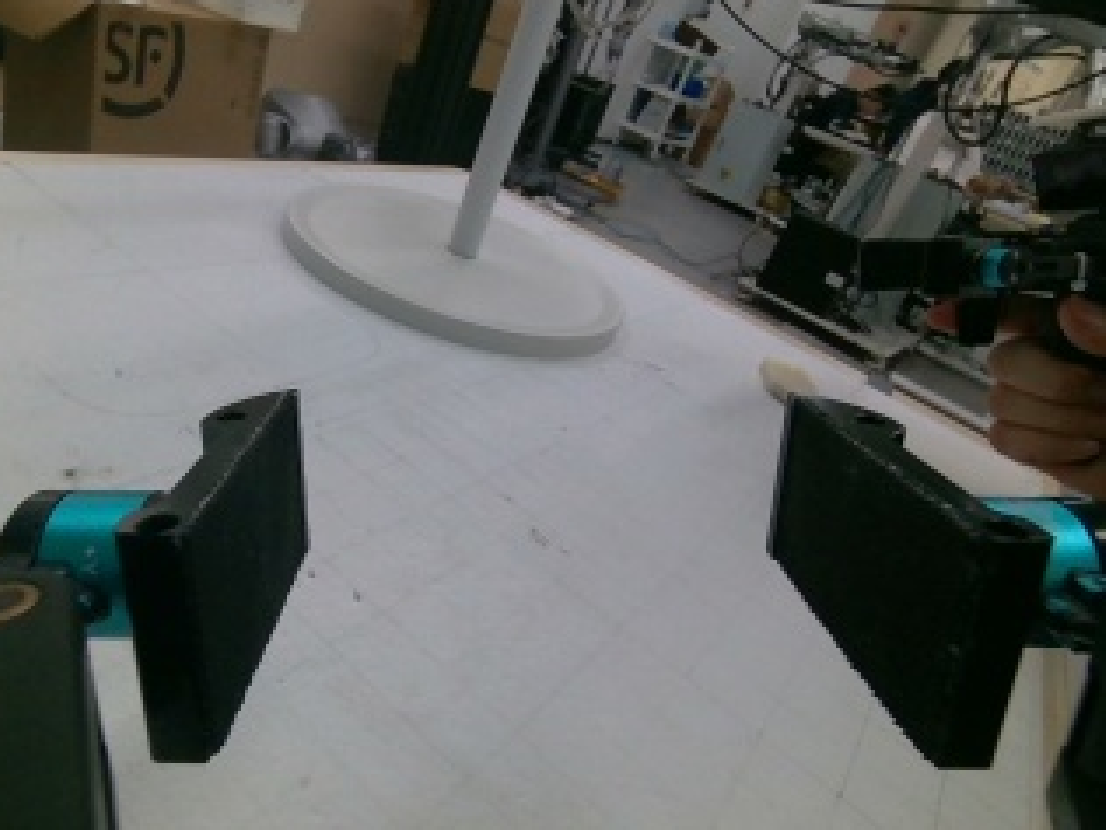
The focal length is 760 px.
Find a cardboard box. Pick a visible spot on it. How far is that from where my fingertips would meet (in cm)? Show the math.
Where the fingertips would meet: pixel (534, 459), depth: about 11.4 cm
Cardboard box: pixel (131, 68), depth: about 160.0 cm
Forward = object depth - fingertip depth = 160.0 - 11.4 = 148.6 cm
Right of the fingertips: about -72.7 cm
Down from the fingertips: about -72.9 cm
Straight-line distance = sqrt(forward^2 + right^2 + down^2) = sqrt(148.6^2 + (-72.7)^2 + (-72.9)^2) = 180.8 cm
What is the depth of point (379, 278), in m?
0.381
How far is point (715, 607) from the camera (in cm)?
25.8
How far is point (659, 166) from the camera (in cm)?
471.7
